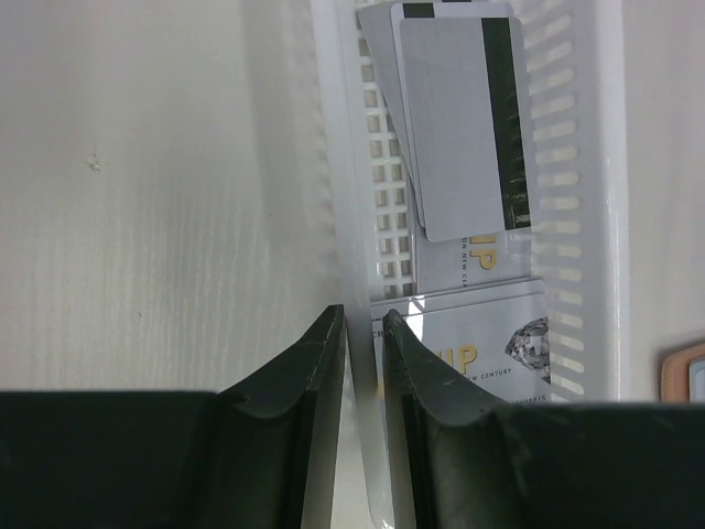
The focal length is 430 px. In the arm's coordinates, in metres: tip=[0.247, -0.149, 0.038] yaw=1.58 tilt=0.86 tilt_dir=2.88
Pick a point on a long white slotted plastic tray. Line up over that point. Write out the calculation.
Long white slotted plastic tray: pixel (573, 165)
Going straight down, the gripper lands at: (350, 314)
Gap right in the image ≈ 0.106 m
Gap up in the image ≈ 0.061 m
Image right, in the arm's axes = (cos(yaw), sin(yaw)) = (cos(1.58), sin(1.58)) = (-0.009, 1.000)
Image up, in the arm's axes = (-sin(yaw), cos(yaw)) = (-1.000, -0.009)
Move = gap right · image right + gap up · image up = 0.106 · (-0.009, 1.000) + 0.061 · (-1.000, -0.009) = (-0.062, 0.105) m
Goal = tip + move = (0.247, -0.149) + (-0.062, 0.105) = (0.185, -0.044) m
Length of the move = √((-0.062)² + 0.105²) = 0.122 m
Lined up already (within 0.02 m)? 0.122 ≥ 0.02, so no
